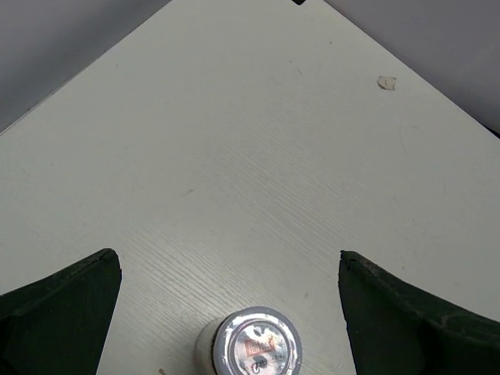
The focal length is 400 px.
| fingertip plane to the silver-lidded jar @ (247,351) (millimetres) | 15 |
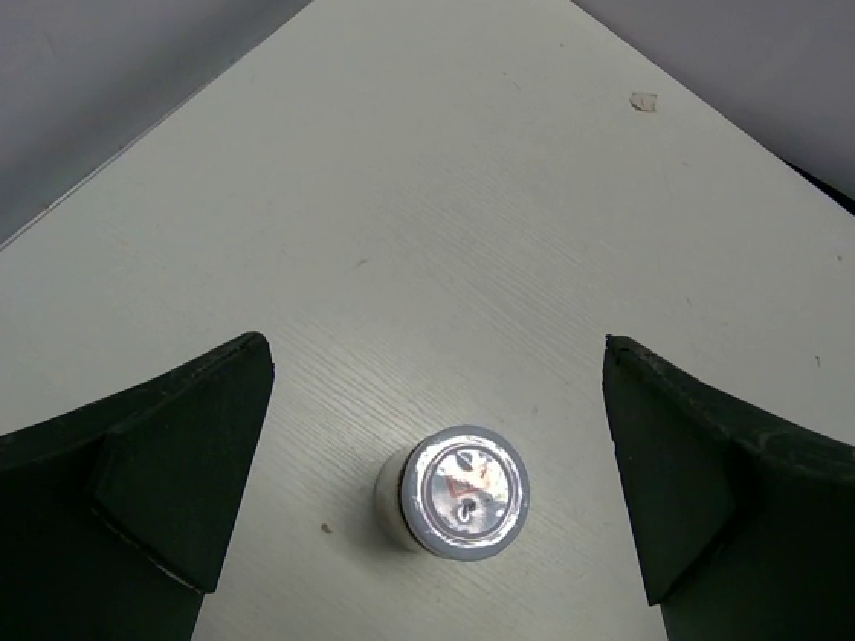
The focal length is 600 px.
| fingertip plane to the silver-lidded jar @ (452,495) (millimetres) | 17 |
